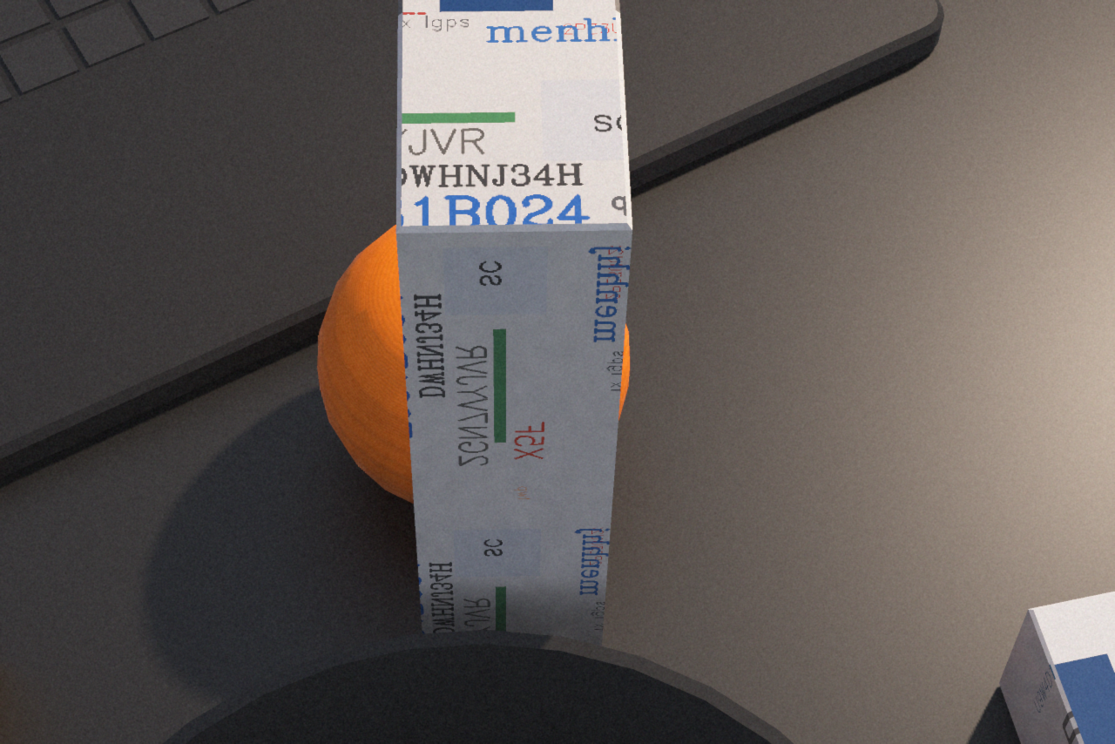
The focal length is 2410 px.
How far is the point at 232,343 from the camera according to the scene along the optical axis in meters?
0.591

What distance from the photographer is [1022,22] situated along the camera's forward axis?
66.7cm

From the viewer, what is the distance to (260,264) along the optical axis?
0.603m

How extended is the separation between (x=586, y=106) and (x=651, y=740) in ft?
0.481

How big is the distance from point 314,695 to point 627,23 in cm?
25.5

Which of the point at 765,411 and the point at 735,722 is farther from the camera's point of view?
the point at 765,411

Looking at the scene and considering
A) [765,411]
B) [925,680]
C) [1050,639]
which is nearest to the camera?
[1050,639]

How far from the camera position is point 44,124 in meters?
0.626

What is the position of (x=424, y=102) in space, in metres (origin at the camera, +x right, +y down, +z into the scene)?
(-0.021, -0.043, 0.382)

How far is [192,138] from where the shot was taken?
624 millimetres

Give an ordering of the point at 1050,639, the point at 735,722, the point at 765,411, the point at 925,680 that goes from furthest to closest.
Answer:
the point at 765,411
the point at 925,680
the point at 1050,639
the point at 735,722

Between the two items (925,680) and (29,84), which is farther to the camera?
(29,84)

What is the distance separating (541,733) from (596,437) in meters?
0.088

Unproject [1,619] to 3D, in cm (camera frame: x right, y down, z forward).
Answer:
(-13.0, 5.8, 56.2)

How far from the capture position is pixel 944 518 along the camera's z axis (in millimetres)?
581

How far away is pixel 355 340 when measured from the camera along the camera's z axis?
53.8 cm

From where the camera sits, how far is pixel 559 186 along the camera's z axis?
1.224 ft

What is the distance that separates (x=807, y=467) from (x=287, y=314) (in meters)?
0.133

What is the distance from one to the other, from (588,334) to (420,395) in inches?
1.31

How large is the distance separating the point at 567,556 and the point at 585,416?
1.98 inches

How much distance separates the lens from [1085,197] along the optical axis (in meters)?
0.634

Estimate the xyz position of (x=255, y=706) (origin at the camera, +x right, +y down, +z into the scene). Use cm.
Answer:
(-5.6, 6.2, 45.0)

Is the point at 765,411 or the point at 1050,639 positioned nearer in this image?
the point at 1050,639
